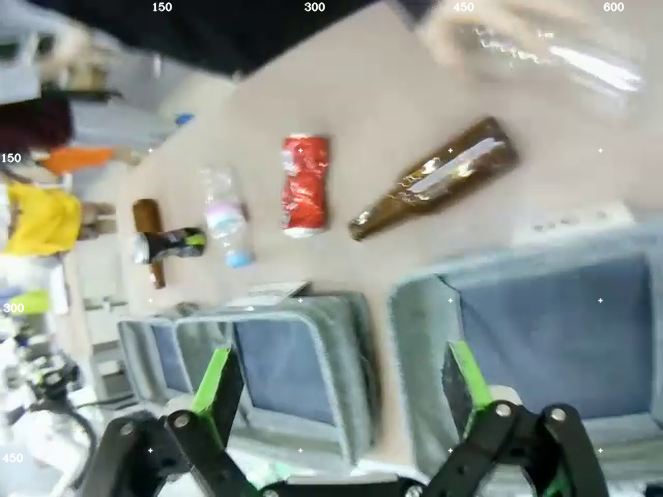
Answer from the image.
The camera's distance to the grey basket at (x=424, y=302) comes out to 15 inches.
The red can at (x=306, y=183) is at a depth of 18 inches.
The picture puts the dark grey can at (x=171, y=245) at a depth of 23 inches.
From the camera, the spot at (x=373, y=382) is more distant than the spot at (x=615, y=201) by 6 inches.
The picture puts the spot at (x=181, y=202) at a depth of 27 inches.
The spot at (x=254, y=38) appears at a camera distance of 21 inches.
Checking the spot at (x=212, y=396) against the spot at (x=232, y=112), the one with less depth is the spot at (x=212, y=396).
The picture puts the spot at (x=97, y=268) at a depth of 80 inches.
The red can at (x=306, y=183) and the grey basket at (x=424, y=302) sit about 8 inches from each other.
